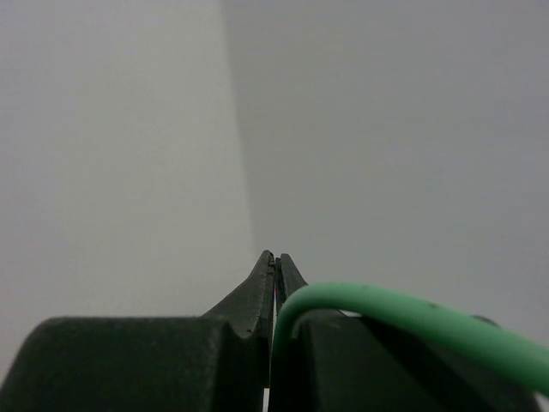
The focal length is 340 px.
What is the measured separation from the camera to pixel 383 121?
0.572 meters

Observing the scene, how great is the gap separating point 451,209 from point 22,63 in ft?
2.231

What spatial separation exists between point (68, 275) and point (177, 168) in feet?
0.925

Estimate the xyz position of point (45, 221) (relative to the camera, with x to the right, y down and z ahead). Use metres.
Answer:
(-0.393, 0.023, 0.564)

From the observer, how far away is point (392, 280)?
62.9cm

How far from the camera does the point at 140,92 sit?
616 mm

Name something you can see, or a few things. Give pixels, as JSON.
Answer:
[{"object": "cable", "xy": [412, 313]}]

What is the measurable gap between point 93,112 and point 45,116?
0.073 metres

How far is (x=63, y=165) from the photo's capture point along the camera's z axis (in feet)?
1.830

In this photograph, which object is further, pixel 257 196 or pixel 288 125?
pixel 257 196

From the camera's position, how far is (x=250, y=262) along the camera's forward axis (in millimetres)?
886

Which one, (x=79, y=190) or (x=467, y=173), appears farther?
(x=79, y=190)

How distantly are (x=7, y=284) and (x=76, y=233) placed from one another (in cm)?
12.8

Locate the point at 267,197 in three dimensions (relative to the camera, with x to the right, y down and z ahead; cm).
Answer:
(-2.8, -2.5, 82.6)

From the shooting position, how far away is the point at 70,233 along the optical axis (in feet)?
1.951

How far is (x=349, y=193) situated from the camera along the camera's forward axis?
653mm

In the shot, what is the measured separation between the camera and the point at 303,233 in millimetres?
770

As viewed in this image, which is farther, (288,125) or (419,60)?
(288,125)
